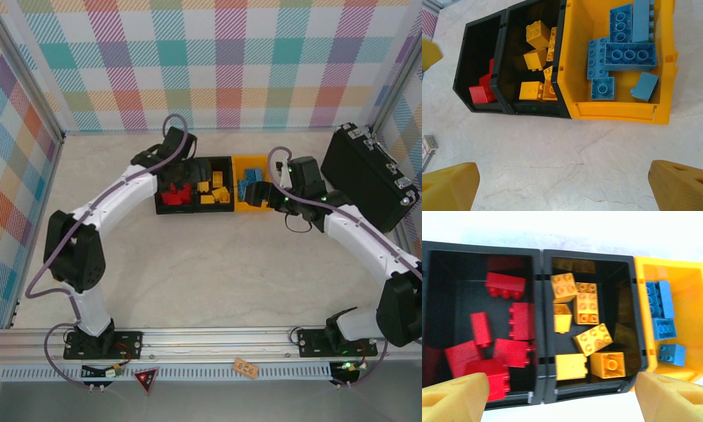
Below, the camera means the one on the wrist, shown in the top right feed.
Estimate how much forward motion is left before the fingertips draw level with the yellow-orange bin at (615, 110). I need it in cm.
11.5 centimeters.

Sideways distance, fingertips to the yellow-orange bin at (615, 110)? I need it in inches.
2.5 inches to the right.

